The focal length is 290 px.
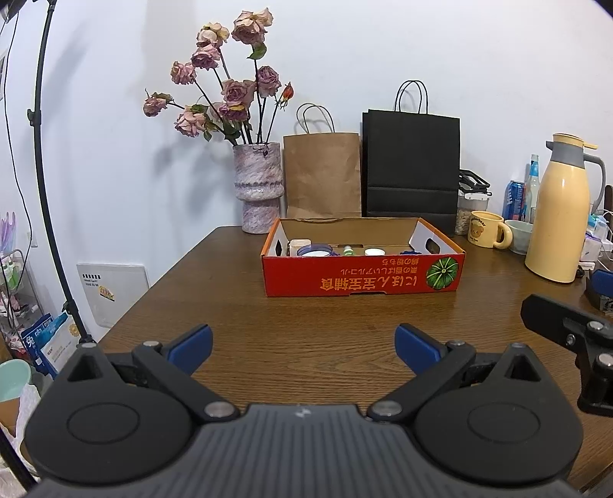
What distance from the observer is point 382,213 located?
2.329 ft

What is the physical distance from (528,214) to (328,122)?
708mm

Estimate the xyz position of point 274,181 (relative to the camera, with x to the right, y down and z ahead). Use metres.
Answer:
(-0.076, -0.192, 0.717)

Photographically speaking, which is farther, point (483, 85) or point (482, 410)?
point (483, 85)

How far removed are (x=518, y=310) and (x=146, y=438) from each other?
50.5 cm

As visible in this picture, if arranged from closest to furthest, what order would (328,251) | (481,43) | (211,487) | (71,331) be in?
(211,487) → (328,251) → (481,43) → (71,331)

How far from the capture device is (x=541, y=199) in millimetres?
446

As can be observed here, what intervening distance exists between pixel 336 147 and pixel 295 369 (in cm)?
58.8

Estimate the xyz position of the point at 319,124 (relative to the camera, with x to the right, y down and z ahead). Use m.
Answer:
(0.043, -0.369, 0.745)

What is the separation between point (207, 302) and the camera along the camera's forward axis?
0.436 metres

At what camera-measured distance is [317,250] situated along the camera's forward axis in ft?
1.817

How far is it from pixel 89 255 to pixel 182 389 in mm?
1260

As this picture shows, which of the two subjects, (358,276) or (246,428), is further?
(358,276)

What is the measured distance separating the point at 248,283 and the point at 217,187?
45.6 cm

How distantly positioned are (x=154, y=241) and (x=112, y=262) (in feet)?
0.846

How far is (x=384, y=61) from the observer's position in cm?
65.6

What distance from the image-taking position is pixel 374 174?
2.230ft

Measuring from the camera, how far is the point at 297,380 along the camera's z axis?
0.283 m

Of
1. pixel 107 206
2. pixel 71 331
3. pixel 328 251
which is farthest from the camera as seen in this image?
pixel 71 331

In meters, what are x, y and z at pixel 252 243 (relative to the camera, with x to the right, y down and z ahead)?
(-0.127, -0.032, 0.694)

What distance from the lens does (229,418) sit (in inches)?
2.20

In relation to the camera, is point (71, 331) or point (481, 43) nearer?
point (481, 43)

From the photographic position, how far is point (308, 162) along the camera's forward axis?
2.417ft
